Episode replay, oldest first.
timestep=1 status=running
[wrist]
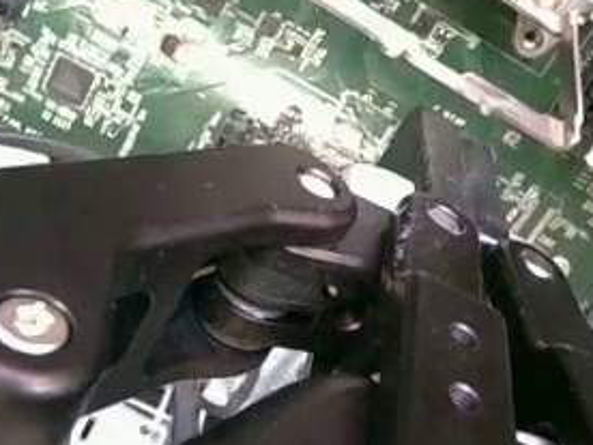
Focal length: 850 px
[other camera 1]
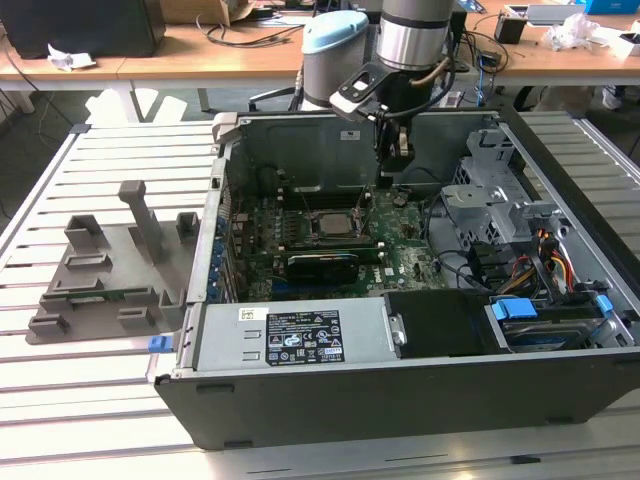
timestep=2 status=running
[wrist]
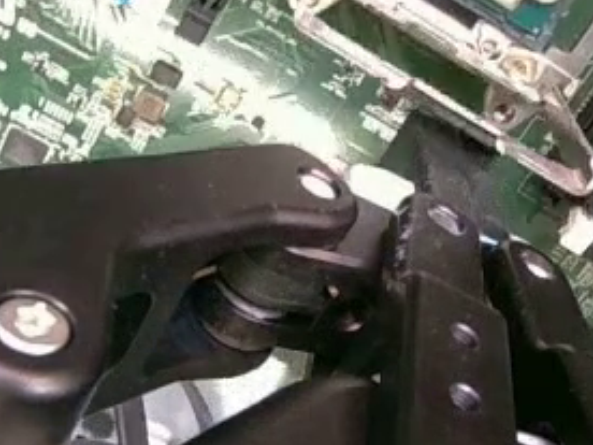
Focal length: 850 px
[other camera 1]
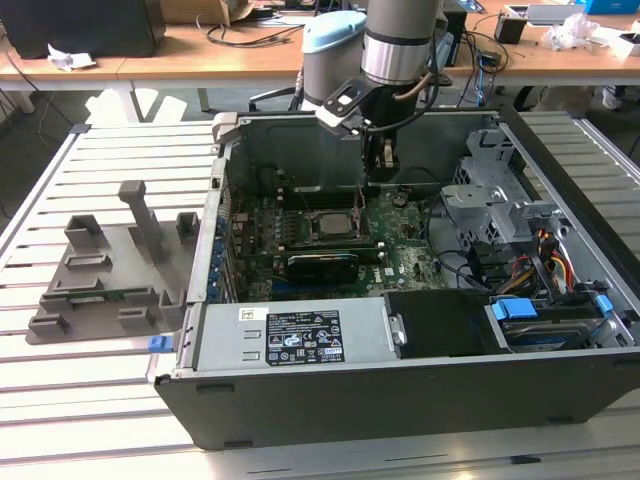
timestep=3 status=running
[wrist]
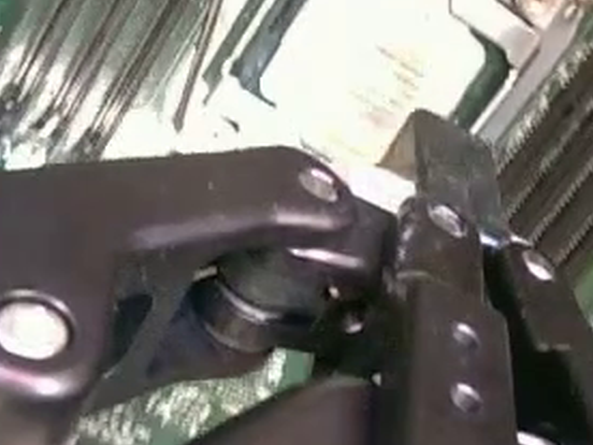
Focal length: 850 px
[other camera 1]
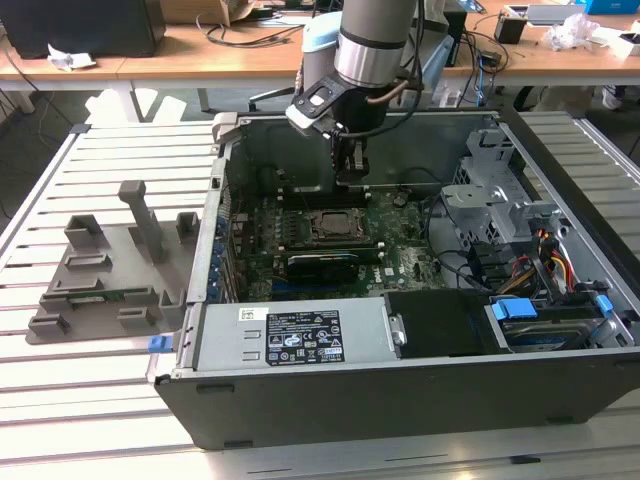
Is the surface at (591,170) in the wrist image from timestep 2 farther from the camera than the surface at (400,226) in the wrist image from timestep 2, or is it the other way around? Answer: The surface at (591,170) in the wrist image from timestep 2
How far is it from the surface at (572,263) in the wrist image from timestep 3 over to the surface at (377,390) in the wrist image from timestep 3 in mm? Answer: 156 mm
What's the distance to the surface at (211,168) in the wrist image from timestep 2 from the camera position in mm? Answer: 111 mm
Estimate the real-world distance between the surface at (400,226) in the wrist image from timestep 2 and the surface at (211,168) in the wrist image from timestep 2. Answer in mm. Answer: 33 mm
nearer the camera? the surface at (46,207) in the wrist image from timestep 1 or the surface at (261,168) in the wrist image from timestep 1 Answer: The surface at (46,207) in the wrist image from timestep 1
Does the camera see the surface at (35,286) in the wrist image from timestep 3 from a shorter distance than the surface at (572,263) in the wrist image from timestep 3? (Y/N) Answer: Y
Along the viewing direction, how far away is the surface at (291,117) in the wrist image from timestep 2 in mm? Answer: 219 mm
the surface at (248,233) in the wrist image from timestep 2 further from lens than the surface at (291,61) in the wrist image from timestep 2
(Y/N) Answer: N
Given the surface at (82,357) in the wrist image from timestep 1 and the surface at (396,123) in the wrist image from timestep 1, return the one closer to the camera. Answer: The surface at (82,357) in the wrist image from timestep 1
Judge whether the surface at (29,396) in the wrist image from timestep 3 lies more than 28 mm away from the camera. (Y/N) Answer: Y
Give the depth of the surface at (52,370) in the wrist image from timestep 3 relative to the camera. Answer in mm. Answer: 70 mm
